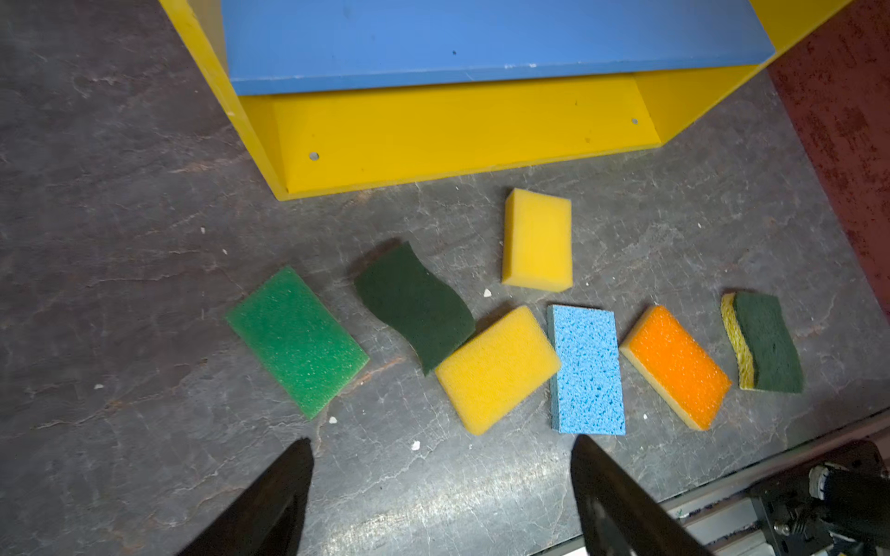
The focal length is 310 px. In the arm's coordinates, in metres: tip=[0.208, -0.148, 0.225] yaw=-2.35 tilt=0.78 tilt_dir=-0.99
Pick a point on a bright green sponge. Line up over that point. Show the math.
Bright green sponge: at (295, 339)
Spot straight below the gripper: (396, 399)
Gap right in the image ≈ -0.090 m
Gap up in the image ≈ 0.049 m
Image right, in the arm's axes = (cos(yaw), sin(yaw)) = (cos(-2.35), sin(-2.35)) = (-0.703, -0.711)
Image up, in the arm's axes = (-sin(yaw), cos(yaw)) = (0.711, -0.703)
Move = gap right × image right + gap up × image up = -0.090 × (-0.703, -0.711) + 0.049 × (0.711, -0.703) = (0.098, 0.030) m
New position = tip + move = (0.208, -0.148) + (0.098, 0.030) = (0.306, -0.118) m
Distance to move = √(0.098² + 0.030²) = 0.102 m
Lined up before the move (within 0.02 m)? 0.102 ≥ 0.02, so no
